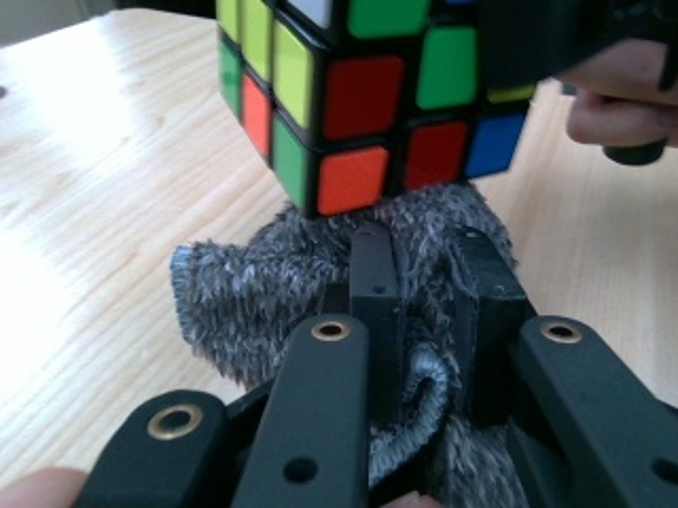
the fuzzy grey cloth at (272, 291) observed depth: 11 cm.
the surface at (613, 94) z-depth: 16 cm.
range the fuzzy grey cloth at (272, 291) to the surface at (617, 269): 19 cm.
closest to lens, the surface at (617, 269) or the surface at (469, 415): The surface at (469, 415).
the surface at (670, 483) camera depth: 5 cm.
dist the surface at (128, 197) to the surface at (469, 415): 25 cm.
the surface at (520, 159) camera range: 29 cm.
